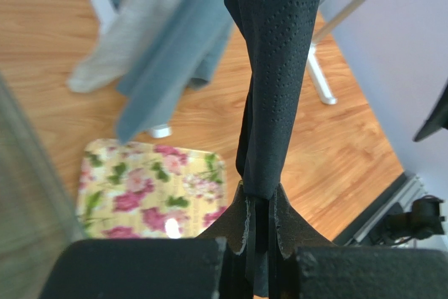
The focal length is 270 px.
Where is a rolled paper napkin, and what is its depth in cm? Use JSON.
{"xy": [278, 95], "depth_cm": 8.3}
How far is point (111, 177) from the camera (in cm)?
39.3
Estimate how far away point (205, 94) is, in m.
0.55
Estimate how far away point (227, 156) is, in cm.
52.7
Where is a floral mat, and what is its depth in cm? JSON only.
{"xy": [137, 184], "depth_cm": 40.9}
